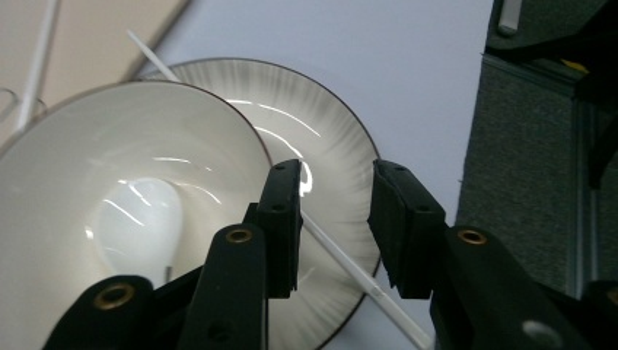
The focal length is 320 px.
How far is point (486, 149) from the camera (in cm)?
96.7
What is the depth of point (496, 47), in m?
1.104
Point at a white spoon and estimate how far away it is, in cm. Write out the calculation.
Location: (139, 219)
Endpoints: (100, 213), (178, 240)
Span in the image = √((178 − 100)² + (240 − 213)²) = 83 px
True span ≈ 4.3 cm
Depth = focal length × true span / span in the image = 320 × 4.3 / 83 = 16.6 cm
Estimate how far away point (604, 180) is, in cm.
96.3
